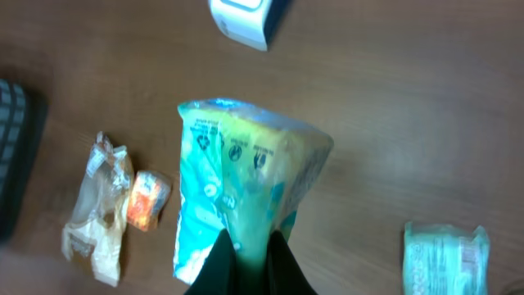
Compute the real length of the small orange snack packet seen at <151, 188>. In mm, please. My estimate is 86 millimetres.
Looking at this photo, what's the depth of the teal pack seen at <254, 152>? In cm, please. I'd say 8.3 centimetres.
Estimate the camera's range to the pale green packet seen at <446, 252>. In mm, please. That's 283 millimetres.
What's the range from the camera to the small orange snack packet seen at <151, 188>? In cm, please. Looks like 40.1 centimetres.
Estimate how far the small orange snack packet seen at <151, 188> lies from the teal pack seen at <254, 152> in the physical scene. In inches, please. Somewhere around 14.3 inches.
